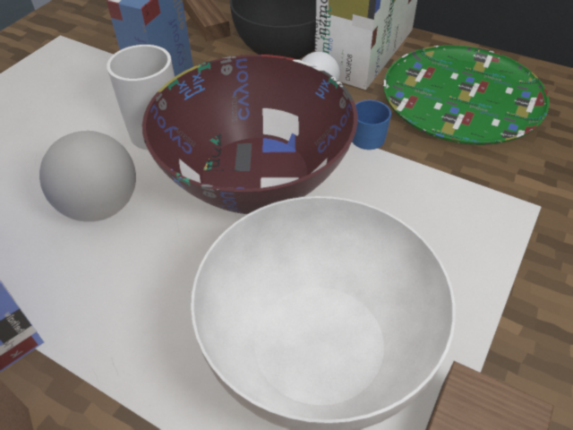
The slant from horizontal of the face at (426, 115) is 0 deg.
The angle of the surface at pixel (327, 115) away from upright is 28 deg.
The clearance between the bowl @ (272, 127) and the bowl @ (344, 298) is 1.1cm.
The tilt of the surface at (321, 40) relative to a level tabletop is 90 deg.
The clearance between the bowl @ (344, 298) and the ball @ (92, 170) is 10.2cm.
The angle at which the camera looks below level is 49 deg.
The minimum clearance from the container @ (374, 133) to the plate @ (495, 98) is 1.9cm.
